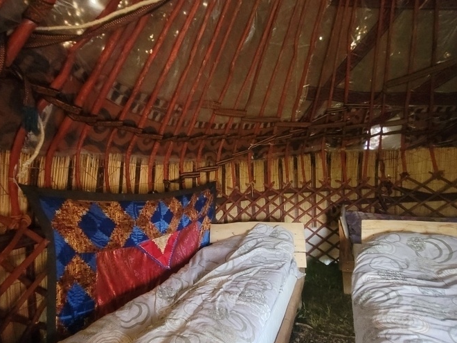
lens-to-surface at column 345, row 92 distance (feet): 7.2
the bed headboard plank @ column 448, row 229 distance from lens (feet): 6.5
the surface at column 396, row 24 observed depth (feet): 6.3
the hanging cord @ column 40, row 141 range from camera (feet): 4.0
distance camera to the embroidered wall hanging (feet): 5.4
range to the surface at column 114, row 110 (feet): 5.4
